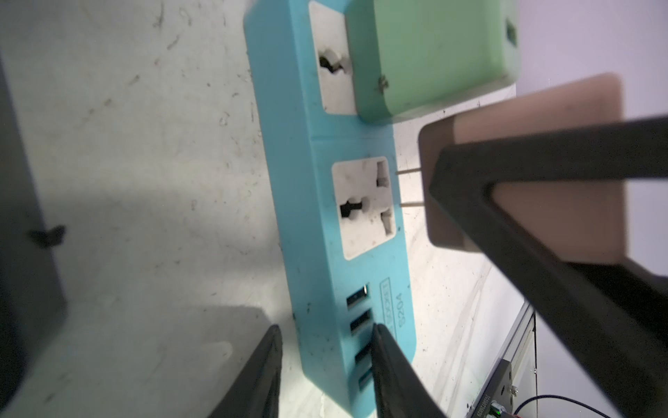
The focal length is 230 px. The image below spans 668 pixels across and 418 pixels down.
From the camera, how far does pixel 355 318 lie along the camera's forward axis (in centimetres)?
9.0

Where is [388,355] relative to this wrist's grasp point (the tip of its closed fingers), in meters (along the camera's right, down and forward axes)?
(0.020, -0.006, -0.018)

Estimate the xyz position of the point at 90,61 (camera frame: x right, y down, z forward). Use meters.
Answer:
(-0.066, -0.038, 0.065)

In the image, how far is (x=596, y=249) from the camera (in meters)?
0.054

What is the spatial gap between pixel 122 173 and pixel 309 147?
56 mm

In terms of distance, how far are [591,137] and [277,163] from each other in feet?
0.279

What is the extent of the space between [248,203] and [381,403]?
0.271 ft

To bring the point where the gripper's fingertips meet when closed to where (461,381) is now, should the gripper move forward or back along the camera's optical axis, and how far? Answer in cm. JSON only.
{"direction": "forward", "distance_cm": 14.0}

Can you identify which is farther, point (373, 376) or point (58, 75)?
point (373, 376)

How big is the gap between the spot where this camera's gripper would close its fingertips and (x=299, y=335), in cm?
1.8

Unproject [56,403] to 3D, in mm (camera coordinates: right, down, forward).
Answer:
(-71, 48, 61)

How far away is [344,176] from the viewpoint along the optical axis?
8.7cm

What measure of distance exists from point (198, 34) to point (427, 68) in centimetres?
7.9

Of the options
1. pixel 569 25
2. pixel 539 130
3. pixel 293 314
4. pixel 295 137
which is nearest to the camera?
pixel 539 130

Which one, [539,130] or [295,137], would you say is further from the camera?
[295,137]

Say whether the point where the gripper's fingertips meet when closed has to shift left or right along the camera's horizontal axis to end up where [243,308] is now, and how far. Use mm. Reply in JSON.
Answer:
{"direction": "left", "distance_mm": 33}

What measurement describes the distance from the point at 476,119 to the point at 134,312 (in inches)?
4.51

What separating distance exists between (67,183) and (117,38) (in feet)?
0.137

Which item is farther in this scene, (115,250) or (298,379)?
(298,379)

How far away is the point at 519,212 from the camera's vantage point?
6.0 cm

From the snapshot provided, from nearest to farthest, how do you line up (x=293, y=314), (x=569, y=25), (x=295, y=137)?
(x=295, y=137) < (x=293, y=314) < (x=569, y=25)

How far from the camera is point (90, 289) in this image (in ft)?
0.214

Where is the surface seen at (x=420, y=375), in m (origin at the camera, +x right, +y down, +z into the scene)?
(0.070, 0.122, 0.181)

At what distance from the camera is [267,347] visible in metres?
0.079

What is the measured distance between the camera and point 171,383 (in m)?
0.077

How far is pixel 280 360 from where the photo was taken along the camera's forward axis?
93 mm

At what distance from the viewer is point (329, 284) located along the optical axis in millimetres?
84
